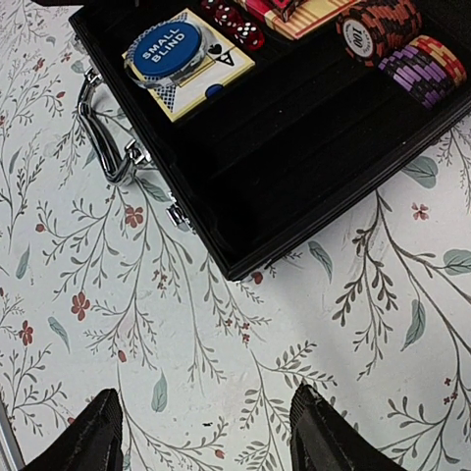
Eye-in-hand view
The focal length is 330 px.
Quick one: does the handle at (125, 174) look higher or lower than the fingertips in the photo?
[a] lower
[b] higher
[b]
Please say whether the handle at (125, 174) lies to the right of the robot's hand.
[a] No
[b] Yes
[a]
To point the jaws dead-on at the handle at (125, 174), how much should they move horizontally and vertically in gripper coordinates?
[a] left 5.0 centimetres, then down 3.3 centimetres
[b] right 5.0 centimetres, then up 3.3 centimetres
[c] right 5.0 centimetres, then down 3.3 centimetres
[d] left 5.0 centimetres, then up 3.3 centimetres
[d]
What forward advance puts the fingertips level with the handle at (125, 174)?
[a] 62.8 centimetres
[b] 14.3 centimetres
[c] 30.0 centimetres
[b]
